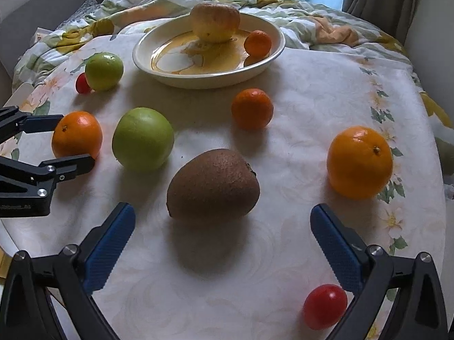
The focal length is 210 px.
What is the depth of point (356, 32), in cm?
63.4
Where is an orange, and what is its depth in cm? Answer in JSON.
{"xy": [360, 158], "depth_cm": 12.2}
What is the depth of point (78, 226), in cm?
14.7
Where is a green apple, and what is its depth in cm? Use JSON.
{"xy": [144, 138], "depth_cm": 14.4}
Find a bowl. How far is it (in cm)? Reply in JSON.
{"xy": [250, 23], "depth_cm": 28.8}
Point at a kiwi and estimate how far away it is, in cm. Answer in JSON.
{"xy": [216, 187], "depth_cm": 12.4}
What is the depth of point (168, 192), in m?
0.138
